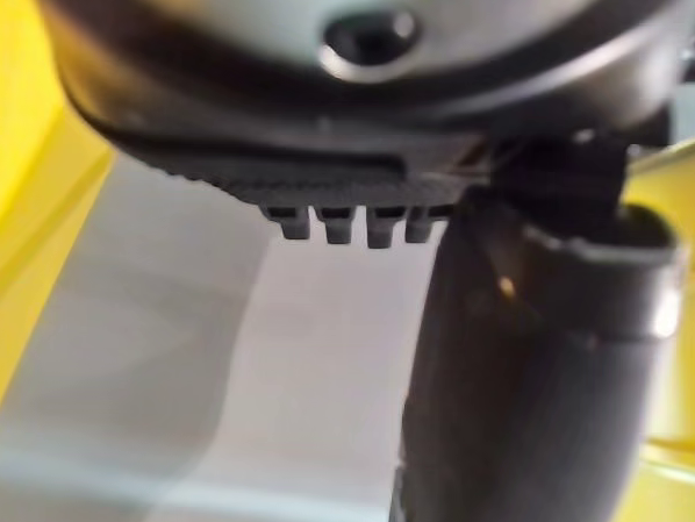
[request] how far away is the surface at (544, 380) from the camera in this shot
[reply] 0.045 m.
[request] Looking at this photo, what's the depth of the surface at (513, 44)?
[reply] 0.042 m.
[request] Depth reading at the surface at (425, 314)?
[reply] 0.064 m.
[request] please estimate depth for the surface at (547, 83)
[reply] 0.044 m.
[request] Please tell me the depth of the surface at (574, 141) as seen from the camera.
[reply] 0.050 m.
